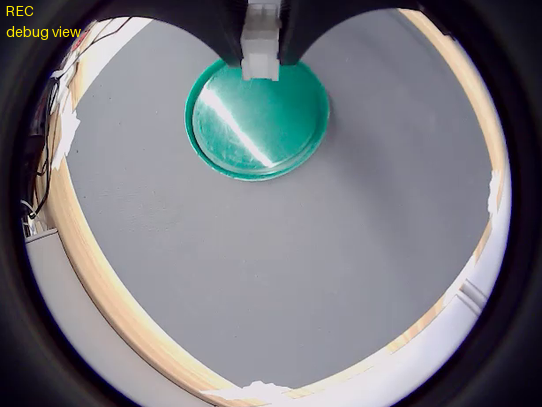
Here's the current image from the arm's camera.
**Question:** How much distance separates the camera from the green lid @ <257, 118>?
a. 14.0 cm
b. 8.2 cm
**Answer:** a

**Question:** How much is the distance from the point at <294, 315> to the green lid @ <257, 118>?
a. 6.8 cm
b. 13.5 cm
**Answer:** b

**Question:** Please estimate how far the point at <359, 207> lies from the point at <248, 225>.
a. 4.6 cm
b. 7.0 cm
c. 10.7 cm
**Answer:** b

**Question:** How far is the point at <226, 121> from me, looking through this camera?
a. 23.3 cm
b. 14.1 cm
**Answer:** b

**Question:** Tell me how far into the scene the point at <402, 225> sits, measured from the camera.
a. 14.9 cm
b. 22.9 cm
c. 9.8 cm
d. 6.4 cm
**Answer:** a

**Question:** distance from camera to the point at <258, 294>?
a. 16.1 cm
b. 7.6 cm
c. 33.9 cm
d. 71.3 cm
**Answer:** a

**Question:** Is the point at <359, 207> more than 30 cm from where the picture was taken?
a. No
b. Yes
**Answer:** a

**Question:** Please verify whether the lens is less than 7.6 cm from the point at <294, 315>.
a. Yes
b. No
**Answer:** b

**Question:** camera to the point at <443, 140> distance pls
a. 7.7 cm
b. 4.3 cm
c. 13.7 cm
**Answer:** c

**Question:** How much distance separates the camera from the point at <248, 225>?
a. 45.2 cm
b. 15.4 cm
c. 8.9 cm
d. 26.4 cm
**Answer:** b

